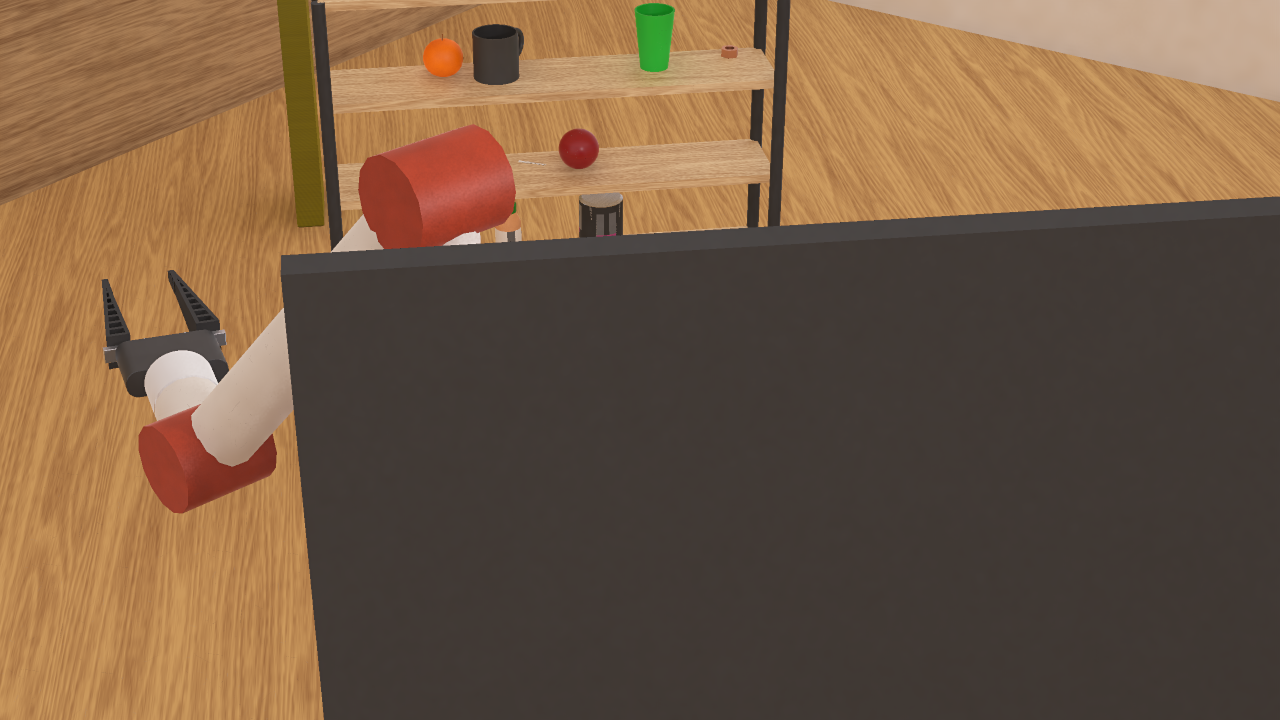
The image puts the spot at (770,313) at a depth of 89 cm.
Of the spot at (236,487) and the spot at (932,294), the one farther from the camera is the spot at (236,487).
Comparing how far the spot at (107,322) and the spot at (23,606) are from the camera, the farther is the spot at (23,606).
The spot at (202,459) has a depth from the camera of 148 cm.
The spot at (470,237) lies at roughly 133 cm from the camera.
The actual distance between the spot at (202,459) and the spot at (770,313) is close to 71 cm.
